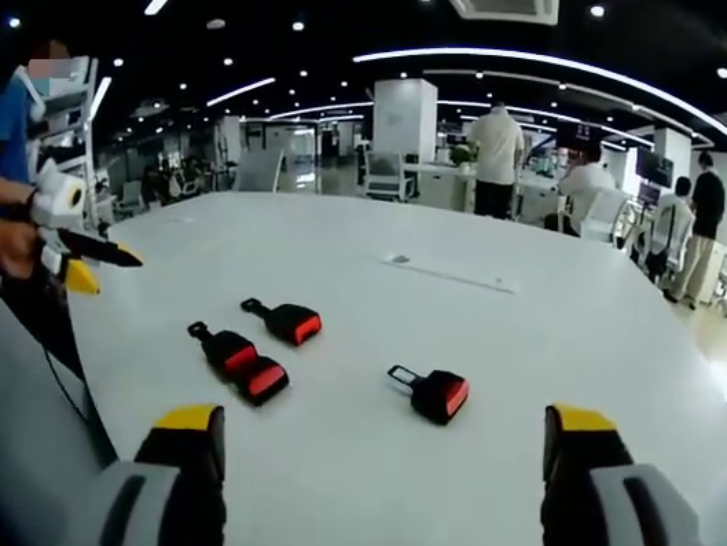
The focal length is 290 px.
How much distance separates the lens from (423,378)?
0.288 m

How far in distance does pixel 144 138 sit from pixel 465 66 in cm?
649.9

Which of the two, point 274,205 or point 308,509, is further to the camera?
point 274,205

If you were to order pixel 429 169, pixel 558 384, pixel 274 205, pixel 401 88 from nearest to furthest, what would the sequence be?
pixel 558 384 → pixel 274 205 → pixel 429 169 → pixel 401 88

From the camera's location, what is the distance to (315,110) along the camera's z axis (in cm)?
599.6

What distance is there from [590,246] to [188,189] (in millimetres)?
6230

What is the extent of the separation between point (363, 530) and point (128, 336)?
0.446 meters

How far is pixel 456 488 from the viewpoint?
185 millimetres

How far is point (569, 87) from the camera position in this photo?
3281mm

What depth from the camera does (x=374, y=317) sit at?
43.2 cm

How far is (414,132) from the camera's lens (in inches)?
179.42

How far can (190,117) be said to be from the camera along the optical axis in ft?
16.697

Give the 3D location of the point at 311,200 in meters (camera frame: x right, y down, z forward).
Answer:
(-0.239, -0.333, 1.285)

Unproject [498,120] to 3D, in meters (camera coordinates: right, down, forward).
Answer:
(1.166, -1.352, 2.097)

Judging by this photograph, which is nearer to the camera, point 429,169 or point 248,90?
point 429,169

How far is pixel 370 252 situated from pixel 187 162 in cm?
622.2

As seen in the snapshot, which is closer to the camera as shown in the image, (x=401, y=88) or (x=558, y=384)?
(x=558, y=384)

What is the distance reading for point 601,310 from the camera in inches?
17.08

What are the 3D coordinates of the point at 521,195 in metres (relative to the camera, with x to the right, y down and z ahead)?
(1.543, -0.770, 2.483)

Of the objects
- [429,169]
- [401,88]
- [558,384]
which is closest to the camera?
[558,384]

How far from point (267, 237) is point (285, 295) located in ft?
1.175

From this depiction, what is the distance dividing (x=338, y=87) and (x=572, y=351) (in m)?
6.885

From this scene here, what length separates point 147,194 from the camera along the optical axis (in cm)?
440.1
